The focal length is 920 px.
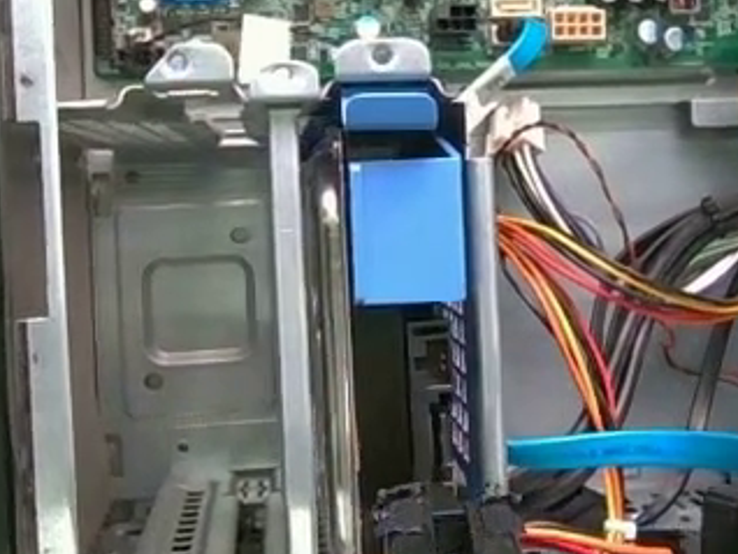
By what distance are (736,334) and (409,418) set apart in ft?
0.674

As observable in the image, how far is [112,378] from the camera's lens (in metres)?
0.320

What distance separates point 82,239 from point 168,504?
8.9 cm

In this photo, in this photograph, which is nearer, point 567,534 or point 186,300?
point 567,534

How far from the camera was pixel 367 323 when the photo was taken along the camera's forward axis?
0.576ft

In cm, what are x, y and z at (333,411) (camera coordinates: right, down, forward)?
(-0.7, 2.5, 17.8)

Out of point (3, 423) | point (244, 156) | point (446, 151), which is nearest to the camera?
point (3, 423)

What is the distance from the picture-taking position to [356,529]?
17.8 cm

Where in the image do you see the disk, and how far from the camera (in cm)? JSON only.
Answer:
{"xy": [404, 228], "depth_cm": 16.9}

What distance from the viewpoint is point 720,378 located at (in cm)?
34.1

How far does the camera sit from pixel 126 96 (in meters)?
0.164

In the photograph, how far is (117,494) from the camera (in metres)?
0.318

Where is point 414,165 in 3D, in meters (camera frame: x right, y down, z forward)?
(0.008, -0.021, 0.168)

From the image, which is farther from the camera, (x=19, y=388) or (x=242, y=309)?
(x=242, y=309)

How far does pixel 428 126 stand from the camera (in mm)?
165

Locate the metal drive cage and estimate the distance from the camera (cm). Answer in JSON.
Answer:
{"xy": [182, 286], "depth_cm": 32.1}

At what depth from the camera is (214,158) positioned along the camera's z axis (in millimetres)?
314

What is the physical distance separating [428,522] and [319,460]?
2.3 centimetres

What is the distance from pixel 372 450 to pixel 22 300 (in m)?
0.069
